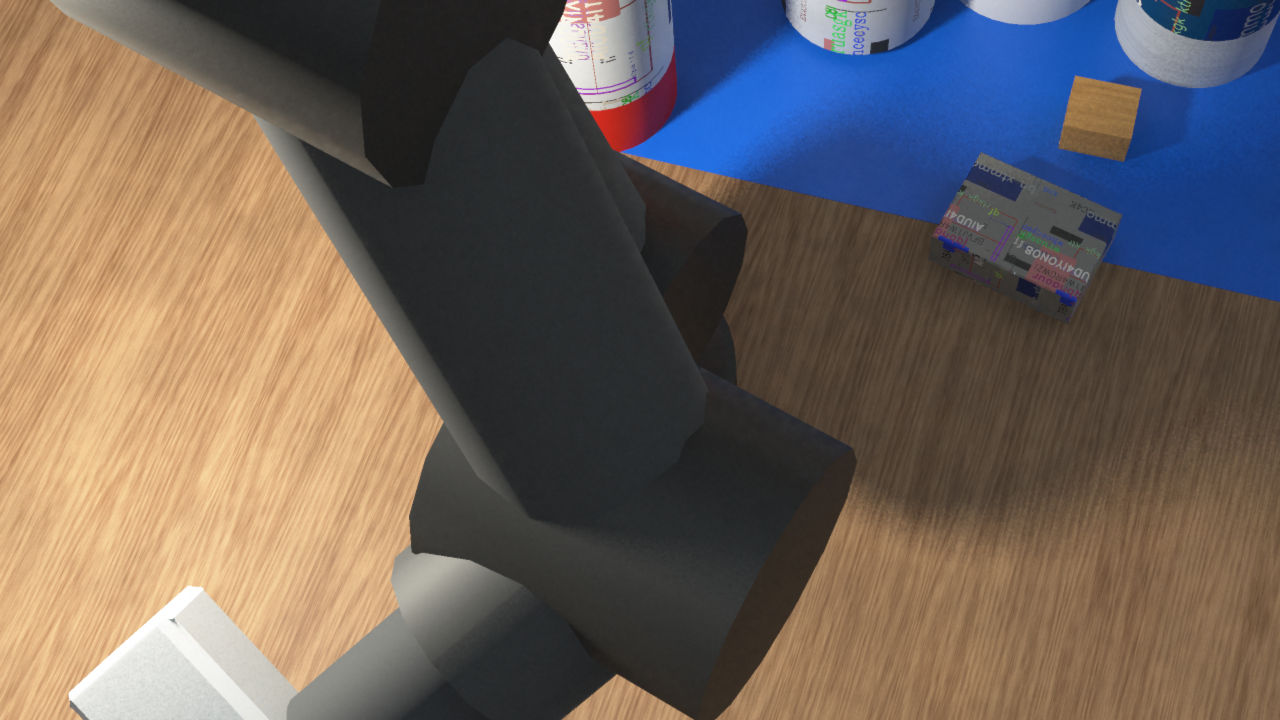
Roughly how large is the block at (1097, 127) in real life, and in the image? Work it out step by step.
True size ≈ 3.5 cm
Edges: (1092, 154), (1107, 82)
Apparent size = √((1107 − 1092)² + (154 − 82)²) = 74 px
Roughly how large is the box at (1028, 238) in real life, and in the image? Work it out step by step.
True size ≈ 7.4 cm
Edges: (951, 203), (1096, 270)
Apparent size = √((1096 − 951)² + (270 − 203)²) = 160 px
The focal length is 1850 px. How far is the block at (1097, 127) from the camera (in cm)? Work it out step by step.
Depth = focal length × true size ÷ apparent size = 1850 × 3.5 ÷ 74 = 87.5 cm
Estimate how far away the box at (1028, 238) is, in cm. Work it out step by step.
Depth = focal length × true size ÷ apparent size = 1850 × 7.4 ÷ 160 = 85.6 cm
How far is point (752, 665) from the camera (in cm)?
58.9
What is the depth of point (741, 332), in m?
0.880
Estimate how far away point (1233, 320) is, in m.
0.867
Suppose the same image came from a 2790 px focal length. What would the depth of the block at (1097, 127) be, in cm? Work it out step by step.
Depth = focal length × true size ÷ apparent size = 2790 × 3.5 ÷ 74 = 132.0 cm
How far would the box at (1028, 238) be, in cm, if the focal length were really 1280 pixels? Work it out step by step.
Depth = focal length × true size ÷ apparent size = 1280 × 7.4 ÷ 160 = 59.2 cm
